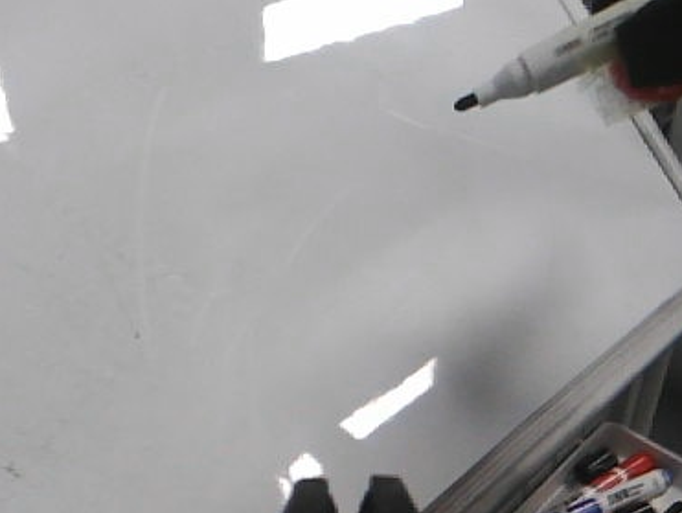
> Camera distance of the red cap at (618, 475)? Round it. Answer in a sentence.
Its depth is about 62 centimeters.
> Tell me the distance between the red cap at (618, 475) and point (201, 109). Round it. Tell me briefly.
Around 42 centimeters.
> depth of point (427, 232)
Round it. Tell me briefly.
Roughly 41 centimeters from the viewpoint.
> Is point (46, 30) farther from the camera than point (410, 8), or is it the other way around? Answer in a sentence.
That would be point (410, 8).
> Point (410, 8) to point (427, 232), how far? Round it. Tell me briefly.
About 13 centimeters.
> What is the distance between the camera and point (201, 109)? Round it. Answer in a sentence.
Point (201, 109) sits about 35 centimeters away.
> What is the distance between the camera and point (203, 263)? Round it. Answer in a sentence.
Point (203, 263) sits about 32 centimeters away.
